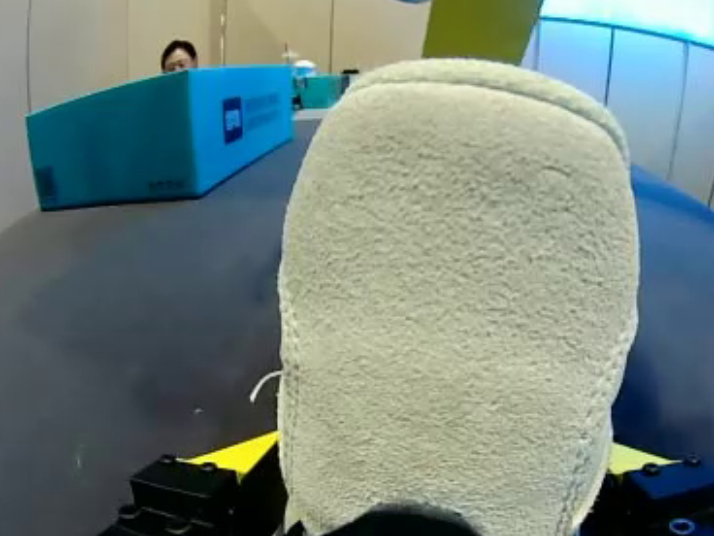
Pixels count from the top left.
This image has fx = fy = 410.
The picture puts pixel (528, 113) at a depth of 5.8 centimetres.
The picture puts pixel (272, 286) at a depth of 25.1 centimetres.
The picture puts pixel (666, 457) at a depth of 11.3 centimetres.
